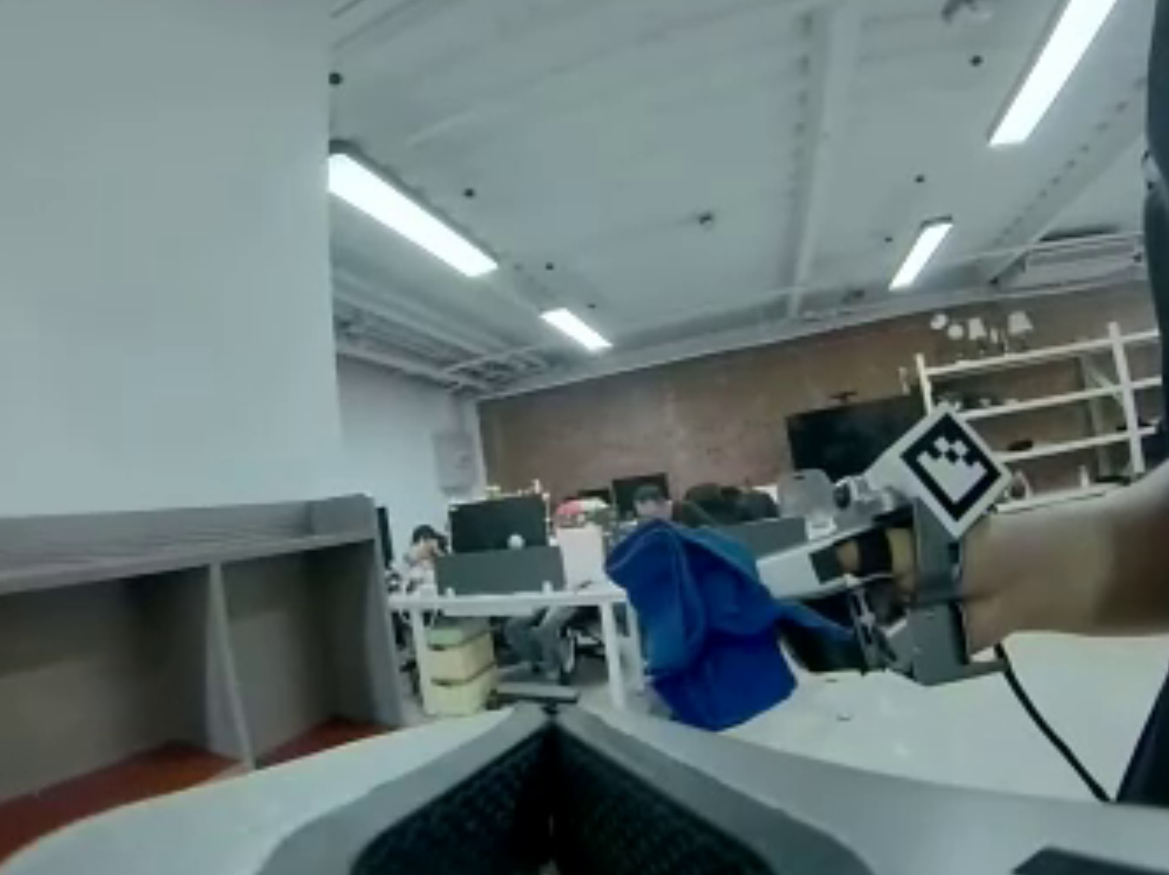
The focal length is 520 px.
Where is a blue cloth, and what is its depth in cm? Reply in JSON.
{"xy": [694, 586], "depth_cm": 28.2}
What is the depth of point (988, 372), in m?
3.775
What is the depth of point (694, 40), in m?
1.739
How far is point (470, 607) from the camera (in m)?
2.722
